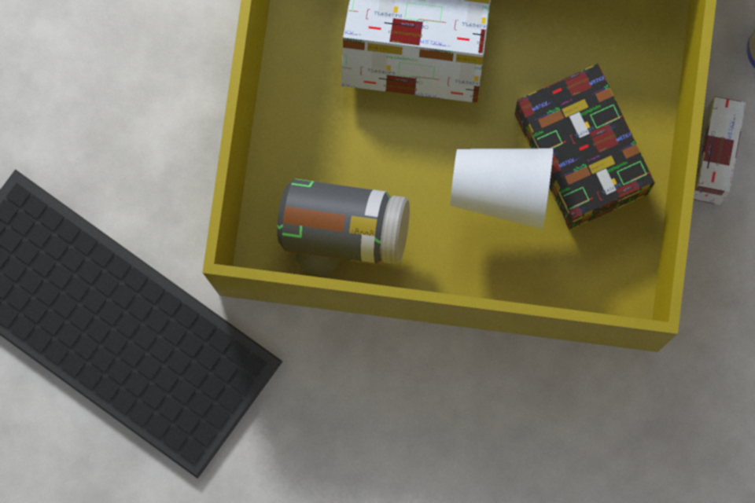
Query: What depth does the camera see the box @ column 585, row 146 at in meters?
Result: 2.11
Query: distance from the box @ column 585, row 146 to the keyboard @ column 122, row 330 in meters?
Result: 0.45
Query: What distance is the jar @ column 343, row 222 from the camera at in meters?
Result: 2.07
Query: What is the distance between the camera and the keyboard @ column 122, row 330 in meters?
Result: 2.15
